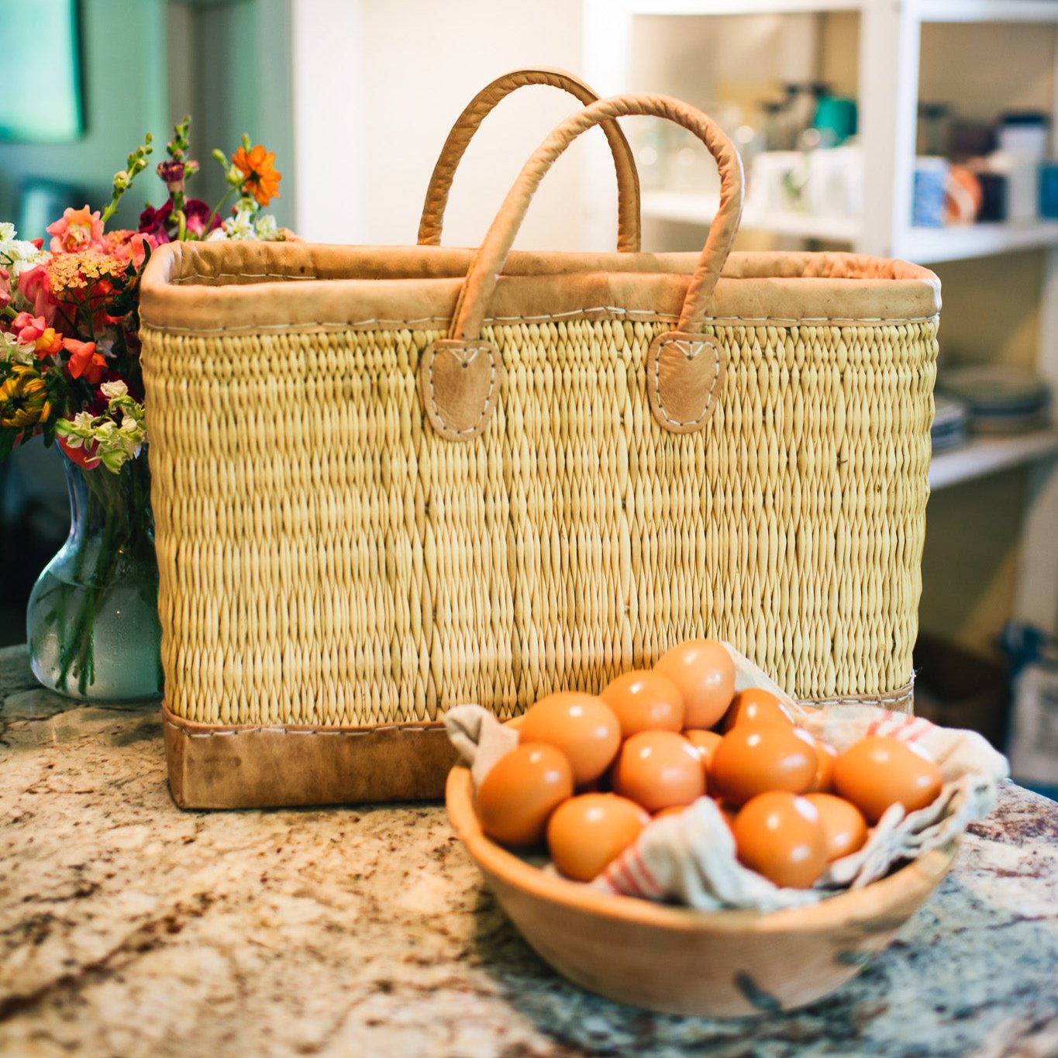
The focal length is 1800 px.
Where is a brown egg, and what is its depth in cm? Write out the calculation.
Location: (886, 776)
Edges: (834, 771), (939, 780)
Span in pixels = √((939 - 834)² + (780 - 771)²) = 105 px
True span ≈ 5.6 cm
Depth = focal length · true span / span in pixels = 1800 · 5.6 / 105 = 96.0 cm
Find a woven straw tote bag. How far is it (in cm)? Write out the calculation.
Location: (522, 484)
Edges: (160, 553), (928, 394)
Span in pixels = √((928 - 160)² + (553 - 394)²) = 784 px
True span ≈ 46.8 cm
Depth = focal length · true span / span in pixels = 1800 · 46.8 / 784 = 107.4 cm
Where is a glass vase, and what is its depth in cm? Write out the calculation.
Location: (101, 591)
Edges: (90, 699), (112, 473)
Span in pixels = √((112 - 90)² + (699 - 473)²) = 227 px
True span ≈ 15.3 cm
Depth = focal length · true span / span in pixels = 1800 · 15.3 / 227 = 121.3 cm
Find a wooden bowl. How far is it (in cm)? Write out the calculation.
Location: (687, 935)
Edges: (501, 906), (881, 948)
Span in pixels = √((881 - 501)² + (948 - 906)²) = 382 px
True span ≈ 18.9 cm
Depth = focal length · true span / span in pixels = 1800 · 18.9 / 382 = 89.1 cm
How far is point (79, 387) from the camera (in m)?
1.165
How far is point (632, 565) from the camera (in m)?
1.091
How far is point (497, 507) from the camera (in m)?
1.071
